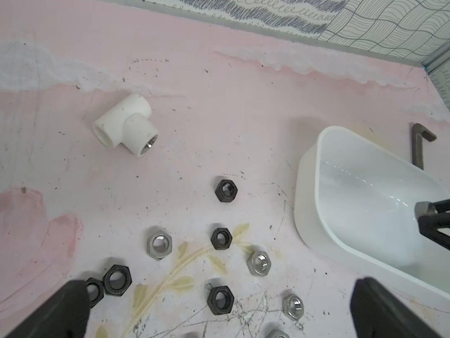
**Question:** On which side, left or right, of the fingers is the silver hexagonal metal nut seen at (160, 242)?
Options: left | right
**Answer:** left

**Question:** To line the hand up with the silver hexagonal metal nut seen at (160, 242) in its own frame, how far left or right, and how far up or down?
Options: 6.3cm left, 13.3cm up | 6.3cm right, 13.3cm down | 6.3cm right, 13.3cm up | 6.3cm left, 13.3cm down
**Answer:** 6.3cm left, 13.3cm down

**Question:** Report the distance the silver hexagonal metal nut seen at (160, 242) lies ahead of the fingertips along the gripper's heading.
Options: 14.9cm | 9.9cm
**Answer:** 14.9cm

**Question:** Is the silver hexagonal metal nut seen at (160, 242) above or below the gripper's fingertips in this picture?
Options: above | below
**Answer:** above

